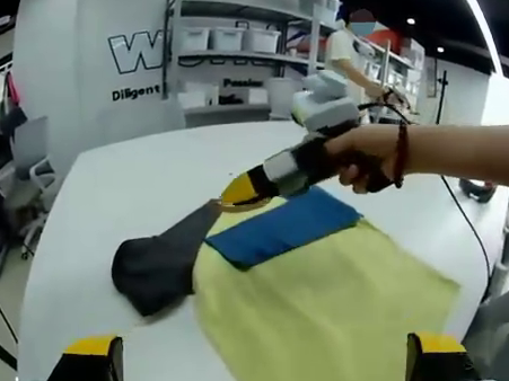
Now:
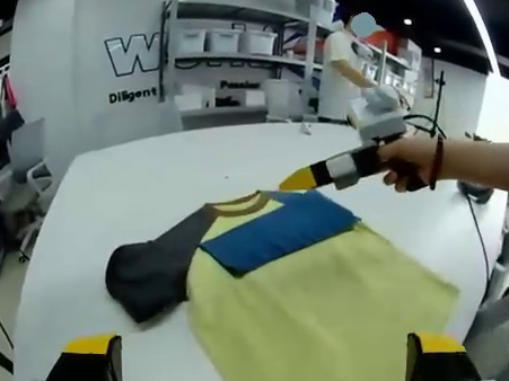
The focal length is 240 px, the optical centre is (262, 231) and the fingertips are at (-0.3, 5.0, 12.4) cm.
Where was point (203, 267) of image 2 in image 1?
[209, 261]
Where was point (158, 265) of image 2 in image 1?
[164, 260]
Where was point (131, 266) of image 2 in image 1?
[137, 261]
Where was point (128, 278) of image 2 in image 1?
[134, 272]
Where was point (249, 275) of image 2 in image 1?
[255, 269]
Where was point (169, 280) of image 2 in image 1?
[176, 274]
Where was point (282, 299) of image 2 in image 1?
[287, 293]
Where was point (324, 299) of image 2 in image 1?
[328, 293]
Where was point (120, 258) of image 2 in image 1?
[126, 252]
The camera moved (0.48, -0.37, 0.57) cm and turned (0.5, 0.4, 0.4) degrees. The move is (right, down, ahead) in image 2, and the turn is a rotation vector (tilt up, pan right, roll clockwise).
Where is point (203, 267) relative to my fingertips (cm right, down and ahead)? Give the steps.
Match in image 1: (209, 261)
Lens distortion: small
With the camera's turn undone = (209, 261) rotated by (-0.5, -0.4, -0.4) degrees = (207, 264)
Parallax in x = 207 - 203 = 4 px, too small to triangulate
Estimated depth ≈ 32.0 cm
Right of the camera ≈ -8.1 cm
Down from the camera ≈ 4.9 cm
Offset = (right, down, depth) - fingertips = (-8.1, 4.9, 32.0) - (-0.3, 5.0, 12.4) = (-7.8, -0.1, 19.6) cm
Would the fingertips close on that exact spot? no
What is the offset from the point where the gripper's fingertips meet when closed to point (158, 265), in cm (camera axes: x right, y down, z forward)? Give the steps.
Match in image 1: (164, 260)
Lens distortion: small
With the camera's turn undone = (164, 260) rotated by (-0.5, -0.4, -0.4) degrees = (162, 263)
Parallax in x = 162 - 158 = 4 px, too small to triangulate
Estimated depth ≈ 30.1 cm
Right of the camera ≈ -14.0 cm
Down from the camera ≈ 4.6 cm
Offset = (right, down, depth) - fingertips = (-14.0, 4.6, 30.1) - (-0.3, 5.0, 12.4) = (-13.7, -0.4, 17.7) cm
Would the fingertips close on that exact spot? no
